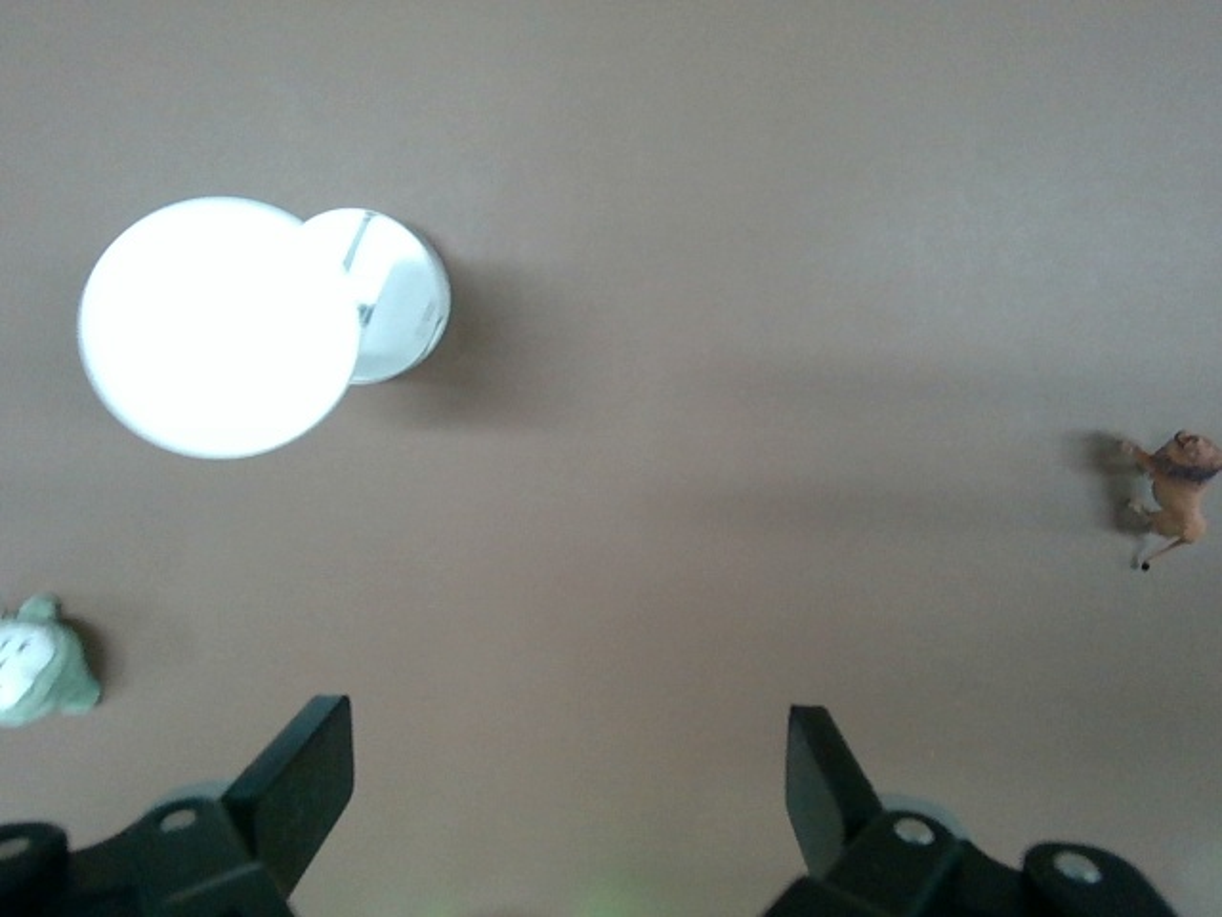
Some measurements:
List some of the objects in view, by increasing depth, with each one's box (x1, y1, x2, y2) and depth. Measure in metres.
white round lamp: [78, 197, 451, 458], 0.329 m
brown lion figurine: [1121, 430, 1222, 571], 0.531 m
green plush toy: [0, 592, 101, 726], 0.550 m

